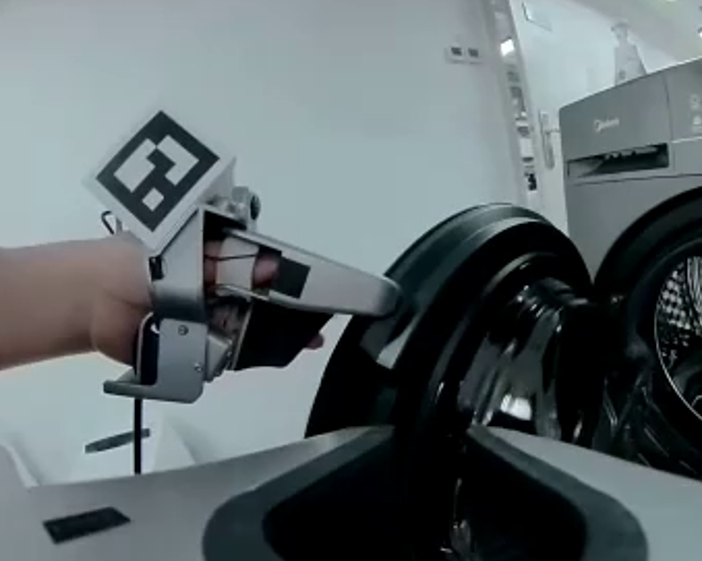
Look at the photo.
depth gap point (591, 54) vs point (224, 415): 22 centimetres.
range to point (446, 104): 136 centimetres.
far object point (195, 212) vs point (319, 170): Point (319, 170).
